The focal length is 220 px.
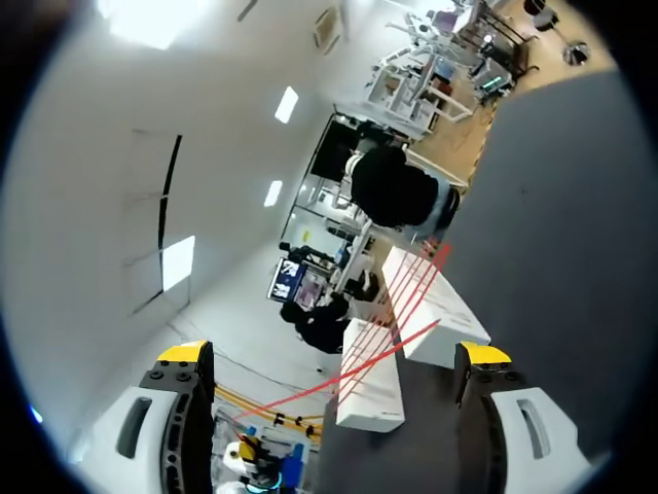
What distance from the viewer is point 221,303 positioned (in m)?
3.189

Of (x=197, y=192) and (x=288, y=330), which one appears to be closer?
(x=197, y=192)

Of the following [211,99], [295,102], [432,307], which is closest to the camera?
[432,307]

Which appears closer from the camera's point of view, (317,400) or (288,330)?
(317,400)

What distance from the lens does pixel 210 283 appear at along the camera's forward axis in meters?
3.386

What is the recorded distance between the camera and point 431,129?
360.6cm

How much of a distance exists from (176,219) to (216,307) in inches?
66.51

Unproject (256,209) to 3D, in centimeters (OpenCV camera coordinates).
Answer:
(-158.7, -86.1, 414.2)

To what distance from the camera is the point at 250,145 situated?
9.044 ft

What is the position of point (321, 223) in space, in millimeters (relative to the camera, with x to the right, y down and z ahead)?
(-349, -723, 5551)

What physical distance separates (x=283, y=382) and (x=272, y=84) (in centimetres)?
401.9

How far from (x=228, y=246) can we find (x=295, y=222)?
2.269m

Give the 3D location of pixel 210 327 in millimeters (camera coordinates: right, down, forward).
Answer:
(-1792, 1089, 2614)

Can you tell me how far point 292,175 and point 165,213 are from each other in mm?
4057

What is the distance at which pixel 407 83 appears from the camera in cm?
329.2

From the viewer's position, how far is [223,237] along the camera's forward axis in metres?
3.301

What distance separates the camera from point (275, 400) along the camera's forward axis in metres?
2.022

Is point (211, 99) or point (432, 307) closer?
point (432, 307)

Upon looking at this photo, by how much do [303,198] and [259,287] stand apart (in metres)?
2.577

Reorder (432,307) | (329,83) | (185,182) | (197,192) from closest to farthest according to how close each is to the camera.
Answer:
1. (432,307)
2. (185,182)
3. (197,192)
4. (329,83)

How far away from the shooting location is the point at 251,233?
4.442 metres

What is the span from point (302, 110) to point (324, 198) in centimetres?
221.1

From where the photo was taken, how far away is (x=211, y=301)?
3098mm
